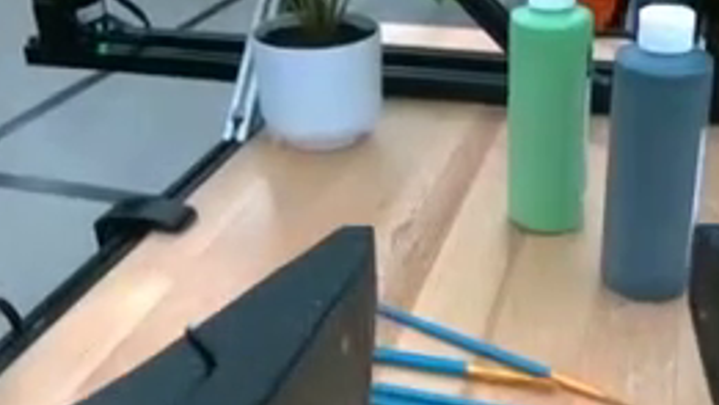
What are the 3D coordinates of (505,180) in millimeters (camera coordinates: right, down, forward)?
(104, -16, 621)

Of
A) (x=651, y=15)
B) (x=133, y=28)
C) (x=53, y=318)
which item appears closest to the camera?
(x=651, y=15)

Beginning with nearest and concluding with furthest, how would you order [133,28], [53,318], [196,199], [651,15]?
[651,15] → [53,318] → [196,199] → [133,28]

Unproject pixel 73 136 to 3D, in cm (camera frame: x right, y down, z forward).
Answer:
(-91.7, -22.2, 297.3)

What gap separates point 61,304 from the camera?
1.730 feet

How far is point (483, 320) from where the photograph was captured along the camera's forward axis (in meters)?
0.485

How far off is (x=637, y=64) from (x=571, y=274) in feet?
0.463

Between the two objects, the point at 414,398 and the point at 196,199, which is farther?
the point at 196,199

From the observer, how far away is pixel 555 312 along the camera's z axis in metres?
0.485

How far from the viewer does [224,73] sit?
0.828 metres

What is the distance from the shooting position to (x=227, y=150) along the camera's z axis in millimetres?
695

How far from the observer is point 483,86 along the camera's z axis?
738 millimetres

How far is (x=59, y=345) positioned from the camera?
0.495 metres

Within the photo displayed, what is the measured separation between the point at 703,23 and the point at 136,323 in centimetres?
46.3

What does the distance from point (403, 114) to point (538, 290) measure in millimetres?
269

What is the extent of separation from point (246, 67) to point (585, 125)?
0.962 feet

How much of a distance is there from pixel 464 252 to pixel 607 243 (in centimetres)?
9.1

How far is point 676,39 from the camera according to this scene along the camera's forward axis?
42.5 centimetres

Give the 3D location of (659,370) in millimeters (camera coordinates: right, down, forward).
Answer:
(149, 83, 439)

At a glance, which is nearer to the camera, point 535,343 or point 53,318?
point 535,343

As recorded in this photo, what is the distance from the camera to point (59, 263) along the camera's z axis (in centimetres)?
229.4

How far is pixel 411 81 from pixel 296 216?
216 millimetres

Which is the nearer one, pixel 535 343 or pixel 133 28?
pixel 535 343
